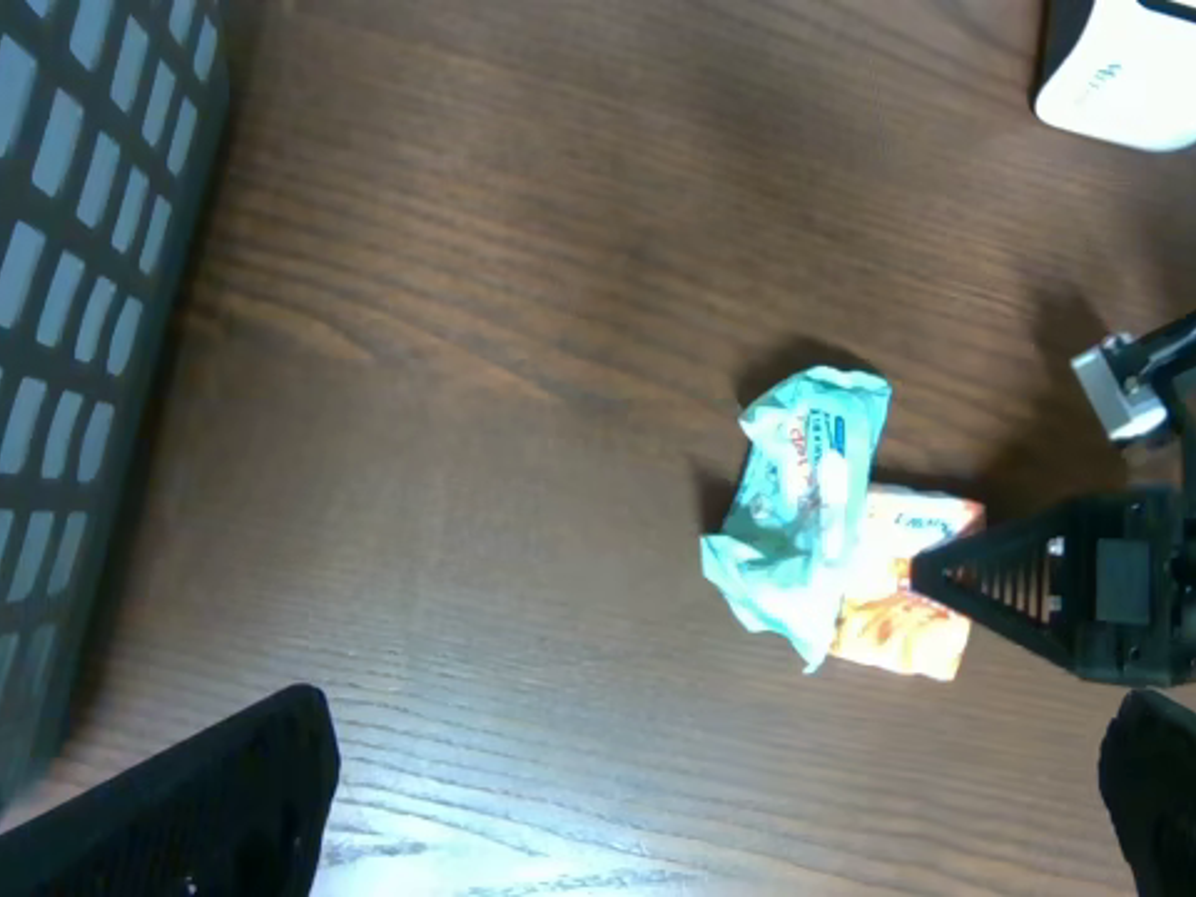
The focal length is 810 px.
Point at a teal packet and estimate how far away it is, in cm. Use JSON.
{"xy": [776, 556], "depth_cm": 31.5}
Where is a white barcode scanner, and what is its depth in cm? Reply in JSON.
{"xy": [1152, 63], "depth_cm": 35.5}
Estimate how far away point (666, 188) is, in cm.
36.6
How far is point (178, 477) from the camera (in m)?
0.316
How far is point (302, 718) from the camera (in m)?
0.093
